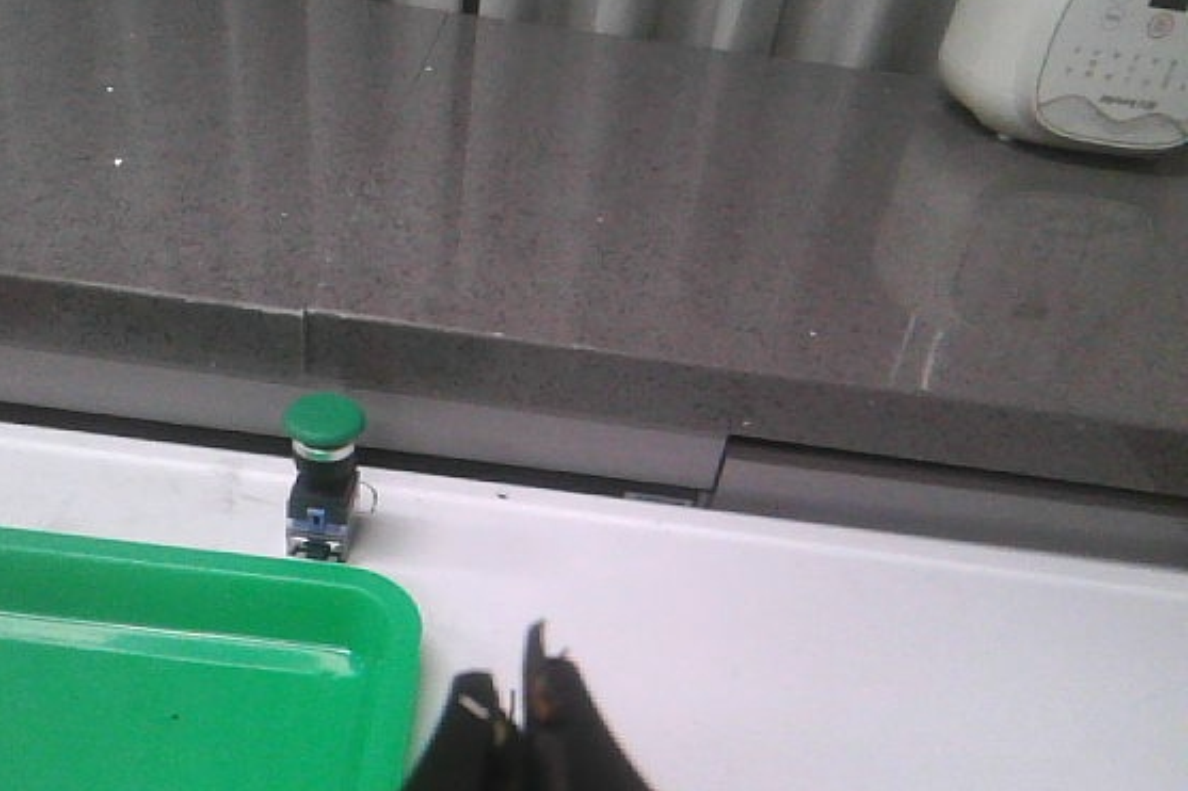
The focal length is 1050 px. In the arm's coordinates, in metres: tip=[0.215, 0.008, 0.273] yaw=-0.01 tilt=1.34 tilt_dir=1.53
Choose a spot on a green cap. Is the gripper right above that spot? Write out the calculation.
Green cap: at (323, 421)
Going straight down, the gripper lands: below the picture
Gap right in the picture ≈ -0.071 m
Gap up in the picture ≈ 0.333 m
Picture right, in the arm's axes = (cos(yaw), sin(yaw)) = (cos(-0.01), sin(-0.01)) = (1.000, -0.010)
Picture up, in the arm's axes = (-sin(yaw), cos(yaw)) = (0.010, 1.000)
Move = gap right × picture right + gap up × picture up = -0.071 × (1.000, -0.010) + 0.333 × (0.010, 1.000) = (-0.068, 0.334) m
New position = tip + move = (0.215, 0.008) + (-0.068, 0.334) = (0.147, 0.342) m
Length of the move = √((-0.068)² + 0.334²) = 0.341 m
Lined up (within 0.02 m)? 0.341 ≥ 0.02, so no
